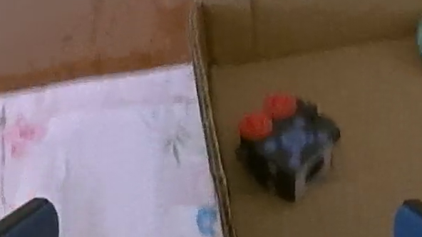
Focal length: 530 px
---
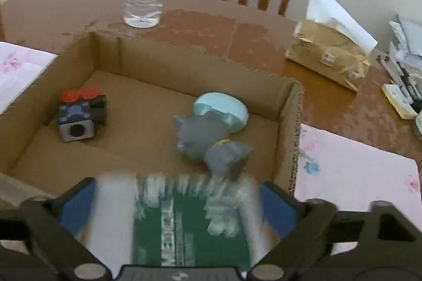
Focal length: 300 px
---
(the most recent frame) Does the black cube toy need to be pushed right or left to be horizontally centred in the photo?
right
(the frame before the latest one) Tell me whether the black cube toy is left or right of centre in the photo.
right
